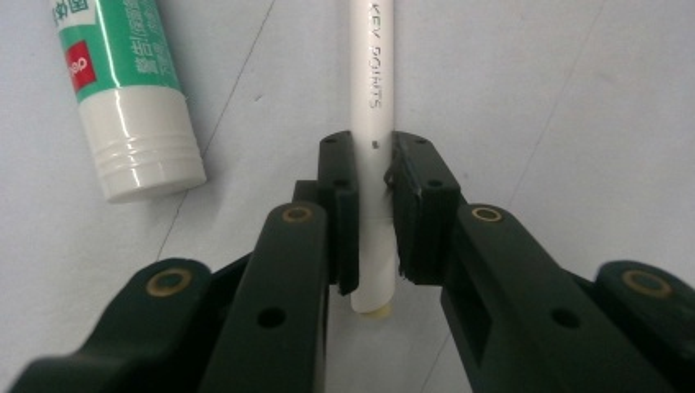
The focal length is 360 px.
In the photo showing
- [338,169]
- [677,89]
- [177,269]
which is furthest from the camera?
[677,89]

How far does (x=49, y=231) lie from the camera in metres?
0.112

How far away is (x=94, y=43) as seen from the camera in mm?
85

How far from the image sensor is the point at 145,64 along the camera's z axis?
0.293ft

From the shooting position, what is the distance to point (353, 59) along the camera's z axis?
0.099 meters

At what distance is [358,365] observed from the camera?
0.109m

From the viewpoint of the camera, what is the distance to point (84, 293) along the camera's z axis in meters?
0.111

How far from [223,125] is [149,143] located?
2.6 centimetres

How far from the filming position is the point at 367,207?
0.315 feet

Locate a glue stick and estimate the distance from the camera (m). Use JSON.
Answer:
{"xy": [130, 99], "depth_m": 0.086}

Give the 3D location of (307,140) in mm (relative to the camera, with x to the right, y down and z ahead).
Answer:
(-12, -17, 109)

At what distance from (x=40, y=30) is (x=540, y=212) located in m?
0.165

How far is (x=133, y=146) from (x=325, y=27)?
0.211ft

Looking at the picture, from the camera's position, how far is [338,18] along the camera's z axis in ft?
0.355

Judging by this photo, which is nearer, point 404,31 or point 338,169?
point 338,169

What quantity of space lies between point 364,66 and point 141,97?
58 millimetres

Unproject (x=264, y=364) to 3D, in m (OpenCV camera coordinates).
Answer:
(-0.010, 0.021, 0.045)

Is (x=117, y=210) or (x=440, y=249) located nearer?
(x=440, y=249)
